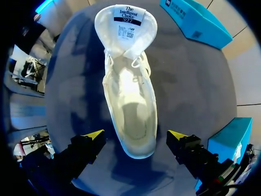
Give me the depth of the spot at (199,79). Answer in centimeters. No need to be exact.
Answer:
23
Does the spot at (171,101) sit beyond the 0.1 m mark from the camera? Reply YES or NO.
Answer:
YES
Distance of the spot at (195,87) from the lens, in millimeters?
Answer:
225
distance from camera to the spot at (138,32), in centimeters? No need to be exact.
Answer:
9
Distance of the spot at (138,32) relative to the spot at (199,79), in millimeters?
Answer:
255
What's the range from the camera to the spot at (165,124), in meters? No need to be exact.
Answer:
0.22
